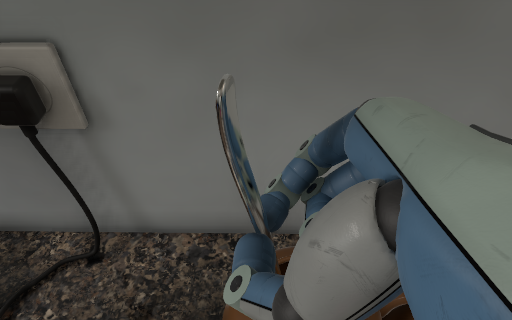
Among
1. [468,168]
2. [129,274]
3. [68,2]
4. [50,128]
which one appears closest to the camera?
[468,168]

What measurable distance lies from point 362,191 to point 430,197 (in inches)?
0.66

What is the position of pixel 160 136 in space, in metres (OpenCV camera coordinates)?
(-0.094, -0.023, 0.349)

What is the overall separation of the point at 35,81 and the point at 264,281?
0.284m

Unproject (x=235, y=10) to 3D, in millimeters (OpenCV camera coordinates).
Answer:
(-15, -110, 261)

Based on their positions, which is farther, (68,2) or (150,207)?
(150,207)

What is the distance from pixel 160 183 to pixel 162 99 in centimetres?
11.6

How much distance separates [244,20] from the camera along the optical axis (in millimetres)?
266

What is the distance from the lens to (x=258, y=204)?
0.131 meters

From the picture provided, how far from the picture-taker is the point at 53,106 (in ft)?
1.033

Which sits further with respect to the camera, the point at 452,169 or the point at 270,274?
the point at 270,274

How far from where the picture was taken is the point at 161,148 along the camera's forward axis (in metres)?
0.360

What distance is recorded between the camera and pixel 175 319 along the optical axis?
383mm

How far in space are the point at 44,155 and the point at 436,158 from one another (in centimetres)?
35.4

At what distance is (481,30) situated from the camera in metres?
0.268

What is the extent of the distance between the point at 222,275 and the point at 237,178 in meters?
0.331

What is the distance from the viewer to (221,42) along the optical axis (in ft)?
0.916

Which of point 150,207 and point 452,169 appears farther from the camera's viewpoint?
point 150,207

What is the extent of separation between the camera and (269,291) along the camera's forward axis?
0.102 meters

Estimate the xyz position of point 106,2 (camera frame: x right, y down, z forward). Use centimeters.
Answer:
(-10.9, -11.5, 25.9)

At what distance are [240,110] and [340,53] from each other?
100mm

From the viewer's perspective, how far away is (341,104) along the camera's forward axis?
318 millimetres

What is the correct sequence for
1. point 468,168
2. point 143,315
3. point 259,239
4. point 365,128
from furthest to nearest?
1. point 143,315
2. point 259,239
3. point 365,128
4. point 468,168
